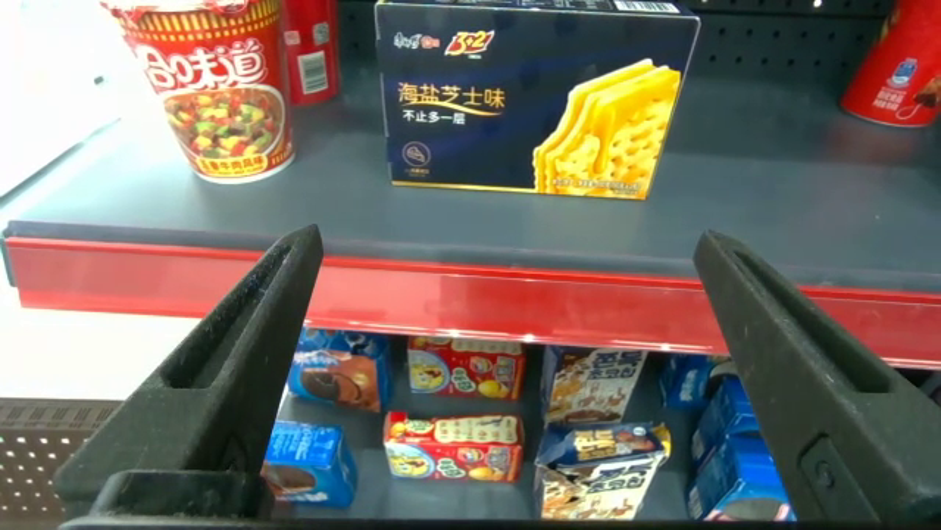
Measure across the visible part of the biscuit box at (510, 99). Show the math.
Physical span ≈ 15.0 cm
Endpoints: (384, 99), (677, 99)
Span in pixels = 677 − 384 = 293 px
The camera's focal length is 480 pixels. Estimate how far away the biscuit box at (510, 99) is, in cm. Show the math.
Depth = focal length × physical span / span in pixels = 480 × 15.0 / 293 = 24.6 cm
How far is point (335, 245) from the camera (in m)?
0.24
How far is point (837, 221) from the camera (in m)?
0.27
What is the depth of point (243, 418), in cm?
8.2
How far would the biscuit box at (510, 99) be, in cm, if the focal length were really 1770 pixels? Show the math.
Depth = focal length × physical span / span in pixels = 1770 × 15.0 / 293 = 90.6 cm
